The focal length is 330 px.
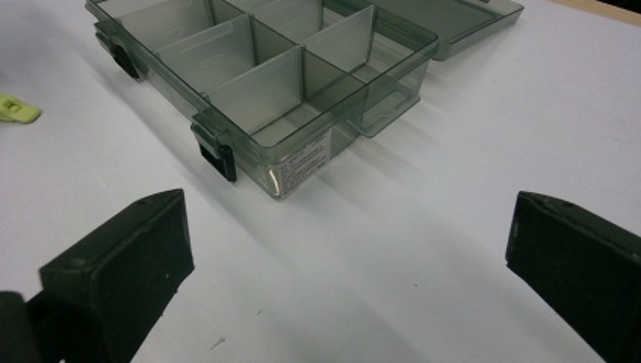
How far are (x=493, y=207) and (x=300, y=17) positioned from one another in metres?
0.179

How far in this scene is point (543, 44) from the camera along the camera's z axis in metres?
0.259

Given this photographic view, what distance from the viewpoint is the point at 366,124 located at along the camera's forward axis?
6.17 inches

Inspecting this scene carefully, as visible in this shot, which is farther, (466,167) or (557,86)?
(557,86)

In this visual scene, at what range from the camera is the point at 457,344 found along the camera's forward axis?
0.131 m

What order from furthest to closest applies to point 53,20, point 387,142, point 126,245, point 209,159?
1. point 53,20
2. point 387,142
3. point 209,159
4. point 126,245

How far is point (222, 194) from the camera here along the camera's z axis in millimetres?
172

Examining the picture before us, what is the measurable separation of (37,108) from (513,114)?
303mm

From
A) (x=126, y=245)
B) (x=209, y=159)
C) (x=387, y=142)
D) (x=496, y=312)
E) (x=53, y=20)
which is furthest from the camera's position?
(x=53, y=20)

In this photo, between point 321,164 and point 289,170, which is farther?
point 321,164

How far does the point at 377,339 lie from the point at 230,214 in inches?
3.52

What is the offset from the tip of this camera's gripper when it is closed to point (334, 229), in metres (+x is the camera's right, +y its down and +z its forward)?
(-0.001, 0.015, 0.049)

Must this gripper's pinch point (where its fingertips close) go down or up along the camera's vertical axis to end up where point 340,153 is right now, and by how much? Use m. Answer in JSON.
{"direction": "up", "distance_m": 0.025}

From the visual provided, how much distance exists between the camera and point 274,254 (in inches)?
6.00

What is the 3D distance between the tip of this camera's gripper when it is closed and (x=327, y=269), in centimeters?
4.8

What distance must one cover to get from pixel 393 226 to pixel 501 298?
0.055m

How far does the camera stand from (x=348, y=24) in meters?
0.201

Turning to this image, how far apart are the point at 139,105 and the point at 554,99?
27.6 cm

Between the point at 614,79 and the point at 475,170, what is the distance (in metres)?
0.148

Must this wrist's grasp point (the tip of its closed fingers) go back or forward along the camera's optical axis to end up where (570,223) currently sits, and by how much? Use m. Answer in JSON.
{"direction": "back", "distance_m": 0.041}

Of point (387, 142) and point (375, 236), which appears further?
point (387, 142)

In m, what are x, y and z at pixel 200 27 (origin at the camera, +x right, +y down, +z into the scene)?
(-0.086, -0.112, 0.236)

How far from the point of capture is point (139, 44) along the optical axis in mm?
178

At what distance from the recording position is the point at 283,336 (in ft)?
0.433

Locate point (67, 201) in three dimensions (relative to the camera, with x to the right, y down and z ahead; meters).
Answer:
(-0.130, 0.010, 0.168)

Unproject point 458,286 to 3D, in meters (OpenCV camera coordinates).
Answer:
(0.062, 0.046, 0.144)

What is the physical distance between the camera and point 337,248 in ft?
0.508
